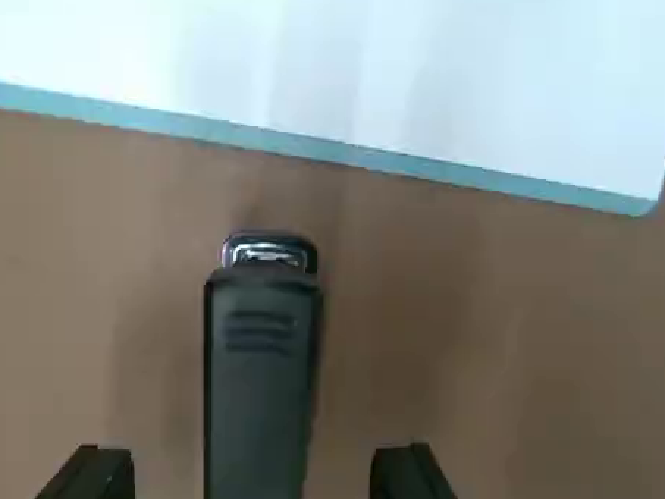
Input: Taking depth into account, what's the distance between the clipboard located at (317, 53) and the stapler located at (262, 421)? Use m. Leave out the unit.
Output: 0.142
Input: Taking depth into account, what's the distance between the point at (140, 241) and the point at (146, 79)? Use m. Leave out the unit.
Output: 0.064
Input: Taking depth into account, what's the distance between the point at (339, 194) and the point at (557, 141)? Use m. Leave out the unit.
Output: 0.091
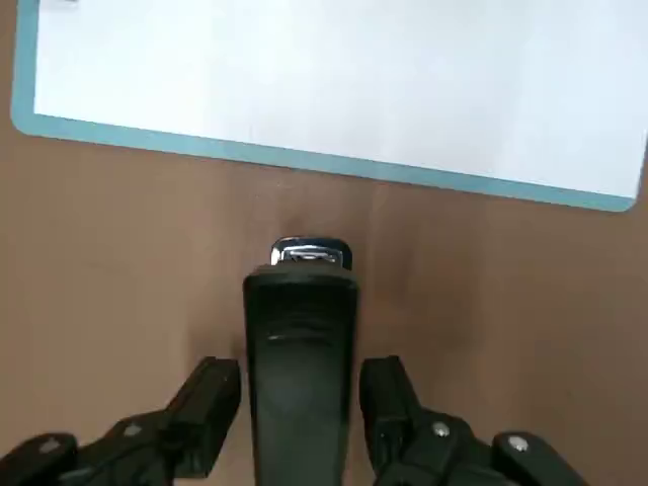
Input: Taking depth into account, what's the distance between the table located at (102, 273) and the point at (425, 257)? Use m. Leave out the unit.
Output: 0.161
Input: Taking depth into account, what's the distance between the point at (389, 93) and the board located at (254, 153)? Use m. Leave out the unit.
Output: 0.071
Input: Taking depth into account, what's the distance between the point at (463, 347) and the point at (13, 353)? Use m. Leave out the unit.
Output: 0.227
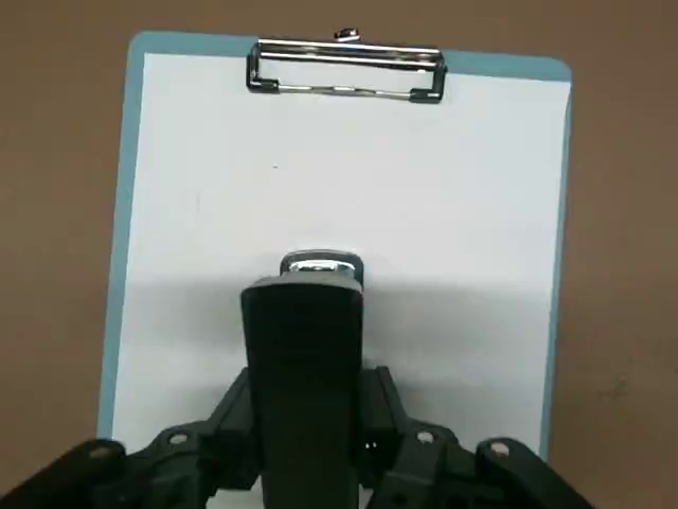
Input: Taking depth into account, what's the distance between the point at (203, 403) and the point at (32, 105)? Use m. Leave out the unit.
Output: 0.173
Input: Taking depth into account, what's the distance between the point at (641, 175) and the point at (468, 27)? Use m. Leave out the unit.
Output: 0.114
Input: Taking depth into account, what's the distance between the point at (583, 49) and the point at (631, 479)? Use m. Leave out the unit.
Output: 0.215
